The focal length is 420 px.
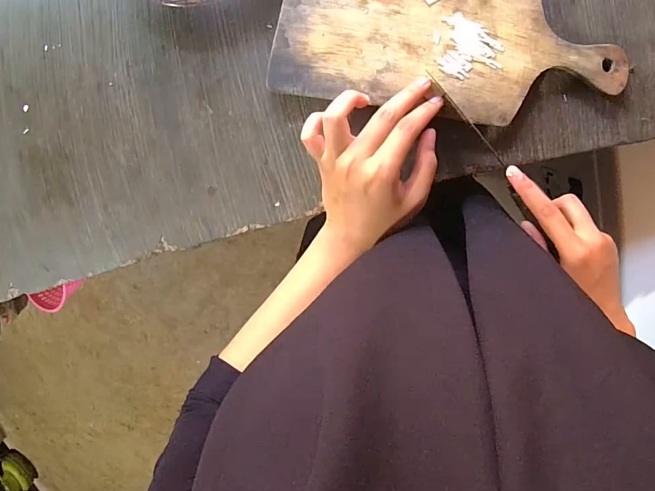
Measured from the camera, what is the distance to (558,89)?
318mm

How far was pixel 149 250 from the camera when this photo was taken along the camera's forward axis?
0.399 m

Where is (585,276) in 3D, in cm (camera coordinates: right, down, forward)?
(19.0, 2.5, 27.0)

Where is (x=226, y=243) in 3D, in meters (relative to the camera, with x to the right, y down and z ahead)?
(-0.351, -0.004, 1.422)

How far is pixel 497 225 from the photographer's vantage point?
0.306 metres

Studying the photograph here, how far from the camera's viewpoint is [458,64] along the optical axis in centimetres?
30.9

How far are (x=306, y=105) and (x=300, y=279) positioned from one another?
149 millimetres

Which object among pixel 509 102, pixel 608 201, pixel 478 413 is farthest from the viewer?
pixel 608 201

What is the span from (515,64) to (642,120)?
0.157 metres

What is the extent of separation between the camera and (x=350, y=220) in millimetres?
334

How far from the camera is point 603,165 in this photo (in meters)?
0.456

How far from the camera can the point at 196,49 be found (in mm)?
336

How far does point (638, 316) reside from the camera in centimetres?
47.7

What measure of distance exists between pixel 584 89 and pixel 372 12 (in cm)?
20.7

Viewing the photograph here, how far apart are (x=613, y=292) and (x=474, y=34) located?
0.245 meters

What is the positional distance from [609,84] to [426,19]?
0.180 meters

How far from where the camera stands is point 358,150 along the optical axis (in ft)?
0.980

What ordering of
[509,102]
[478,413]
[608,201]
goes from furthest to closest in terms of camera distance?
[608,201] → [509,102] → [478,413]

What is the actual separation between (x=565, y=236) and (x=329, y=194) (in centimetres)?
19.0

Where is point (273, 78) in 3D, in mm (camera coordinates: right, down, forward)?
(-49, -135, 324)

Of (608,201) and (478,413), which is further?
(608,201)

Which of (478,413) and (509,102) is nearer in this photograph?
(478,413)
